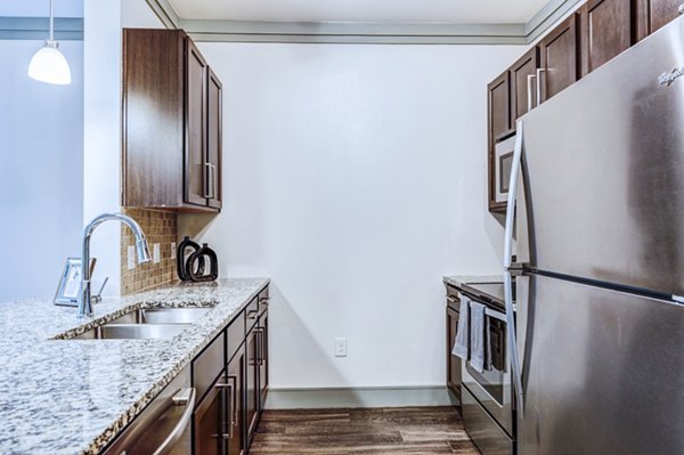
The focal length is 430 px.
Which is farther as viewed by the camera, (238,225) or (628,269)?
(238,225)

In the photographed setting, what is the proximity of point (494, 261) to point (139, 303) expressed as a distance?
2330mm

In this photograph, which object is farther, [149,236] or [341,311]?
[341,311]

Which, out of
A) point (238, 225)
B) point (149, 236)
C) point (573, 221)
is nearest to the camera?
point (573, 221)

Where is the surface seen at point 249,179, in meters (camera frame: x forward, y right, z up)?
(3.05, -0.66, 0.34)

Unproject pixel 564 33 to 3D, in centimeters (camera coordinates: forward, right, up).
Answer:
(202, 105, 91)

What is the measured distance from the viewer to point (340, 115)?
10.1 feet

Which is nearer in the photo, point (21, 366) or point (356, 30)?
point (21, 366)

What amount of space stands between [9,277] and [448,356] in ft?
9.66

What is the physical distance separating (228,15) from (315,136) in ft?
3.31

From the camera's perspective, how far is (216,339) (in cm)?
156

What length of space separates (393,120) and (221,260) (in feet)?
5.21

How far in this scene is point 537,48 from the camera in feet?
7.54

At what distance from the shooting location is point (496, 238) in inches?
122

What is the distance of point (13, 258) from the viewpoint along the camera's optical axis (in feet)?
9.05

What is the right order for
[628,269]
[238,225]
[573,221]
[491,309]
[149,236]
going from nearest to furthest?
[628,269], [573,221], [491,309], [149,236], [238,225]

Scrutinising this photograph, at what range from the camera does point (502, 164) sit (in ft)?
8.87

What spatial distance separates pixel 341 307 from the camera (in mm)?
3059

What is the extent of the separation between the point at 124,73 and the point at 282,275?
1.57m

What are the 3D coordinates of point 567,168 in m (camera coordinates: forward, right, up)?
(1.27, 0.67, 0.18)

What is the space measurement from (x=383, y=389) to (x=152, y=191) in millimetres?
2025

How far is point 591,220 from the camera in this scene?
3.78 feet

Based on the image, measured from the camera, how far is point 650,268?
3.11ft
